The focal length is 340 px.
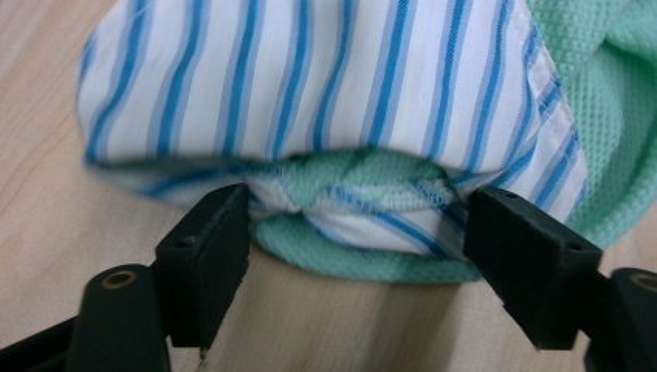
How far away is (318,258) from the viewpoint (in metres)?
0.10

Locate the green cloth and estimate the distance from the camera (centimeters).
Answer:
[605, 93], 10.2 centimeters

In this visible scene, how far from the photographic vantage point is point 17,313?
99mm

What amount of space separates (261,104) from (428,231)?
0.06 m

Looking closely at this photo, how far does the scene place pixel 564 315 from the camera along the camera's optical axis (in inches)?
2.60

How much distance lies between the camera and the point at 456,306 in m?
0.11

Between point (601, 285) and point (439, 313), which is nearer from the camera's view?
point (601, 285)

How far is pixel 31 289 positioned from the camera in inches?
3.97

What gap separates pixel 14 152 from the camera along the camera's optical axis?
0.354 feet

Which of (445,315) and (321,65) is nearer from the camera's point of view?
(321,65)

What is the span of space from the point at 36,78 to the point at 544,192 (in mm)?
165

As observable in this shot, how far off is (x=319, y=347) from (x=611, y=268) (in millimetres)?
97

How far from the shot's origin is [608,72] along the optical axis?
0.10 meters

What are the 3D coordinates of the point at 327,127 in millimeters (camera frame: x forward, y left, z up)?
(81, 0, 14)

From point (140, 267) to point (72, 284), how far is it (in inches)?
2.25

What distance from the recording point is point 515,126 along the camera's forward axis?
0.09 m

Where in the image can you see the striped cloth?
(326,76)

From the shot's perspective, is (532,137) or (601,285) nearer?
(601,285)

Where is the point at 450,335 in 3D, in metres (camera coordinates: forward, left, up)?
(0.104, -0.038, -0.047)
